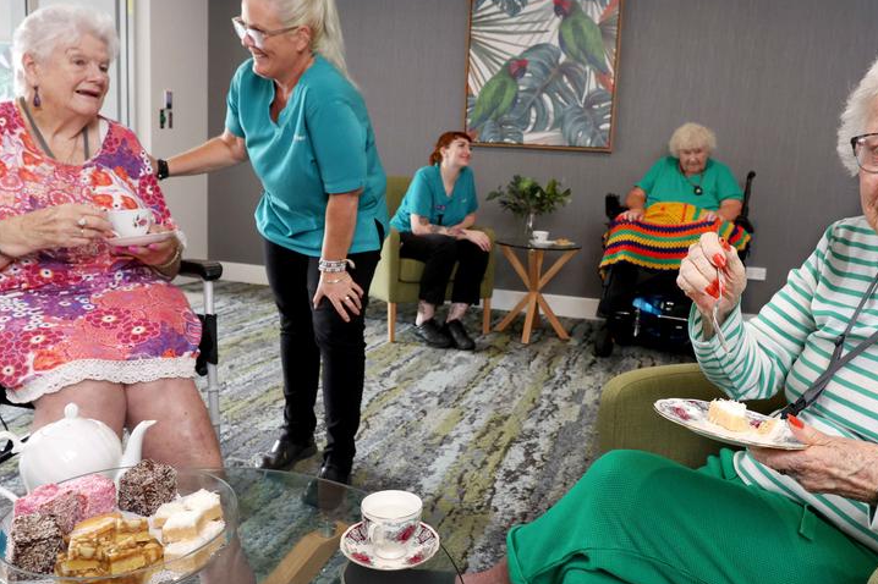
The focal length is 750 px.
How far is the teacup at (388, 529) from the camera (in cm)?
105.7
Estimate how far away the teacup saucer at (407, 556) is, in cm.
106.1
